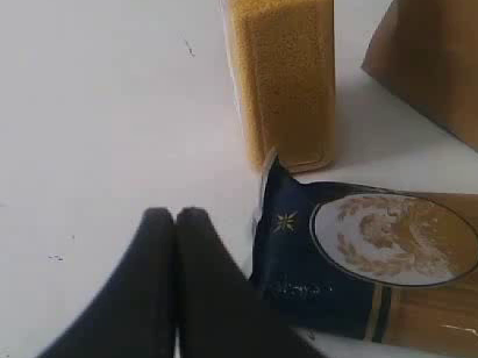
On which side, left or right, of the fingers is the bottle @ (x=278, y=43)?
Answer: right
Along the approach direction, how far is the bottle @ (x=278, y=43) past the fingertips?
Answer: 182mm
